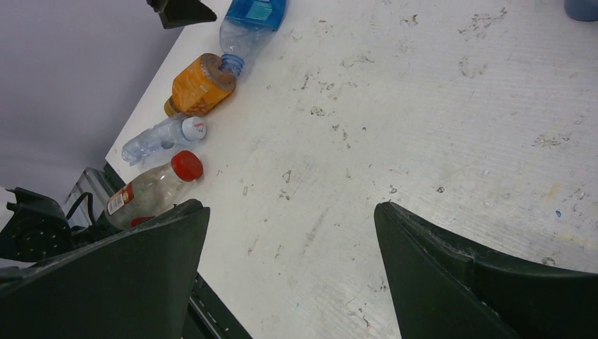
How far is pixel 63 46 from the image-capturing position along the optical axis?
0.561 meters

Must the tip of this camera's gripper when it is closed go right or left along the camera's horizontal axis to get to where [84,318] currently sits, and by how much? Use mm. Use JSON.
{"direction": "left", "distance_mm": 41}

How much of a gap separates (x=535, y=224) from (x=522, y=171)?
3.7cm

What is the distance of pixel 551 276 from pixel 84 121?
2.474 ft

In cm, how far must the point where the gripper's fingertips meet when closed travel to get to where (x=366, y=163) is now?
15.1

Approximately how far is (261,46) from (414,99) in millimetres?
265

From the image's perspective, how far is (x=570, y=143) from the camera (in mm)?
200

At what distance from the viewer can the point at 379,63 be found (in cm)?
31.7

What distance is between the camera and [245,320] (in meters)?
0.292

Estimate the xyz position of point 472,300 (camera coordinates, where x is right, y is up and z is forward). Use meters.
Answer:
(0.040, -0.030, 0.069)

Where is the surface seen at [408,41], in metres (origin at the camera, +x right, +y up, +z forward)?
(0.113, 0.128, 0.306)

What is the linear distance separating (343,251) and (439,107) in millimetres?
149

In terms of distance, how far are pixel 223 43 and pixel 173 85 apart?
0.097 m

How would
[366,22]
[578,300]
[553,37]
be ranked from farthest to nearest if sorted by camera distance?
[366,22]
[553,37]
[578,300]

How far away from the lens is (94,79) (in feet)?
1.994

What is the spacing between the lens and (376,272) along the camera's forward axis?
24.0cm

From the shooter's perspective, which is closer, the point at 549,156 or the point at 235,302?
the point at 549,156

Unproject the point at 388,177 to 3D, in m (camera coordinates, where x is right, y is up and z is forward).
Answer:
(0.080, -0.007, 0.264)

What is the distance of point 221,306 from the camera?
315 mm

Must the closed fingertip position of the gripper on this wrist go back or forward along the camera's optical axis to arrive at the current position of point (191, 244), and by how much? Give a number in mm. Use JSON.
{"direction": "back", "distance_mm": 22}

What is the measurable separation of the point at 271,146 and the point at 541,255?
26.3cm

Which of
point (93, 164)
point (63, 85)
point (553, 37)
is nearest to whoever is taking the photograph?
point (553, 37)

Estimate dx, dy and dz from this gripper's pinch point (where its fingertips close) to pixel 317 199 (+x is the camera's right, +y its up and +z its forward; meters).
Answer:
(0.023, -0.011, 0.148)

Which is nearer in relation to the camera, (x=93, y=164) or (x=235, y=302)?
(x=235, y=302)

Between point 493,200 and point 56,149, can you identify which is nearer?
point 493,200

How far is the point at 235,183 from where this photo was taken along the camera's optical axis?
373 mm

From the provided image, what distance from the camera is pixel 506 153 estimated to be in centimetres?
22.0
